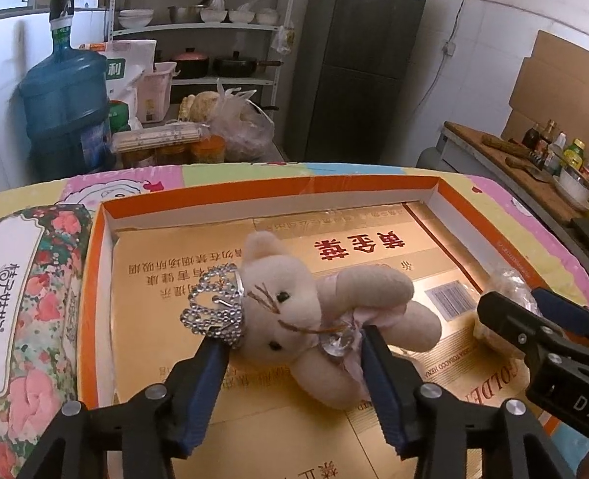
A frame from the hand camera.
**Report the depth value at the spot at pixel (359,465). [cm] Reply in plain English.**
Looking through the camera, the spot at pixel (359,465) is about 10.3 centimeters away.

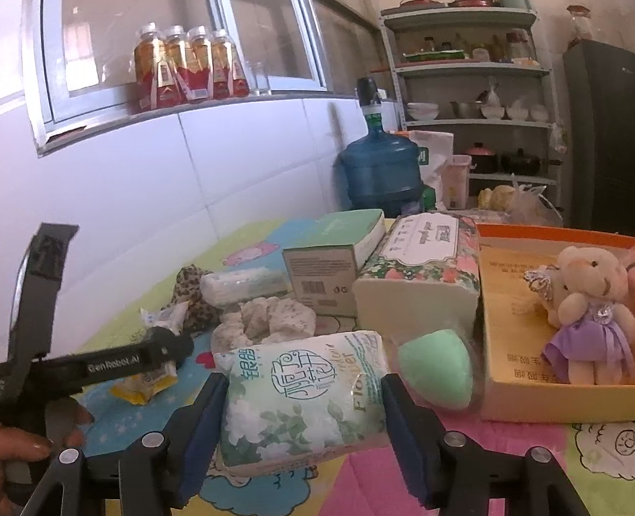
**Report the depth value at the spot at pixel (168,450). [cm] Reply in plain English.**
Looking through the camera, the spot at pixel (168,450) is about 6.3 centimeters away.

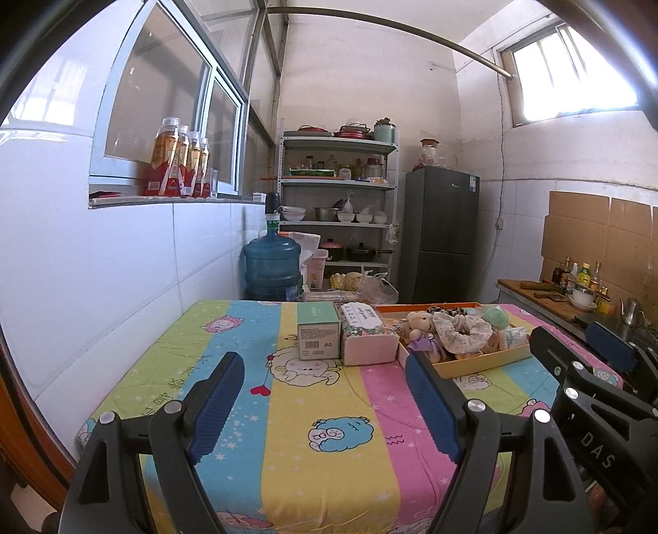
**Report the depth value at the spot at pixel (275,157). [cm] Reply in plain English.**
Looking through the camera, the spot at pixel (275,157) is about 214.4 centimeters away.

